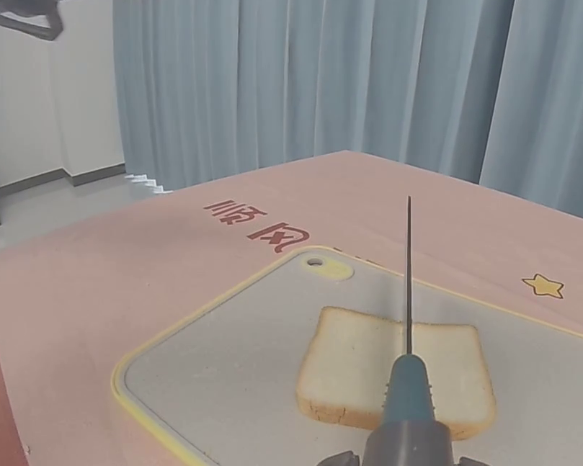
Give me the range from the camera to the spot at pixel (194,14). Use centimeters. Roughly is fine. About 186 cm.
Give me the range from the camera to the spot at pixel (546,96). Use centimeters. Roughly is fine. About 76 cm.
Give me the range from the camera to the spot at pixel (310,93). Use centimeters. Roughly is fine. About 142 cm.
Give me the range from the camera to the spot at pixel (375,35). Use centimeters. Roughly is fine. About 111 cm.
Give me the range from the camera to the spot at pixel (477,281). Use centimeters. Roughly is fine. About 27 cm.
Give me the range from the camera to the spot at pixel (94,191). Use centimeters. Roughly is fine. About 295 cm.
